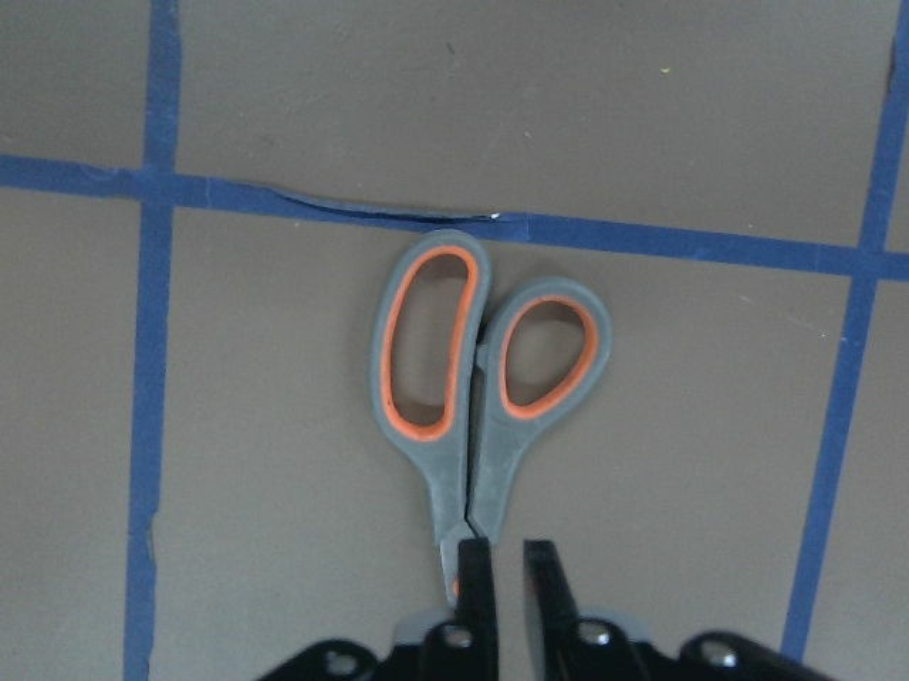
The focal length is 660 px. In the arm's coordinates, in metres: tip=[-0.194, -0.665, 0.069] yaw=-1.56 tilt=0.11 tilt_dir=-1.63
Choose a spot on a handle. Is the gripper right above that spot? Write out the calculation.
Handle: at (509, 424)
Where the gripper would land: (472, 488)
Error right in the picture ≈ 0.013 m
Error up in the picture ≈ 0.023 m
Picture right, in the arm's axes = (cos(yaw), sin(yaw)) = (cos(-1.56), sin(-1.56)) = (0.011, -1.000)
Picture up, in the arm's axes = (-sin(yaw), cos(yaw)) = (1.000, 0.011)
Move = error right × picture right + error up × picture up = 0.013 × (0.011, -1.000) + 0.023 × (1.000, 0.011) = (0.023, -0.013) m
Target = tip + move = (-0.194, -0.665) + (0.023, -0.013) = (-0.171, -0.678) m
Distance to move = √(0.023² + (-0.013)²) = 0.026 m
Lined up (within 0.02 m)? 0.026 ≥ 0.02, so no
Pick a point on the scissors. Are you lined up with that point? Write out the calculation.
Scissors: at (469, 510)
Where the gripper would land: (472, 488)
Error right in the picture ≈ -0.001 m
Error up in the picture ≈ -0.008 m
Picture right, in the arm's axes = (cos(yaw), sin(yaw)) = (cos(-1.56), sin(-1.56)) = (0.011, -1.000)
Picture up, in the arm's axes = (-sin(yaw), cos(yaw)) = (1.000, 0.011)
Move = error right × picture right + error up × picture up = -0.001 × (0.011, -1.000) + (-0.008) × (1.000, 0.011) = (-0.008, 0.001) m
Target = tip + move = (-0.194, -0.665) + (-0.008, 0.001) = (-0.202, -0.664) m
Distance to move = √((-0.008)² + 0.001²) = 0.008 m
Lined up (within 0.02 m)? 0.008 < 0.02, so yes
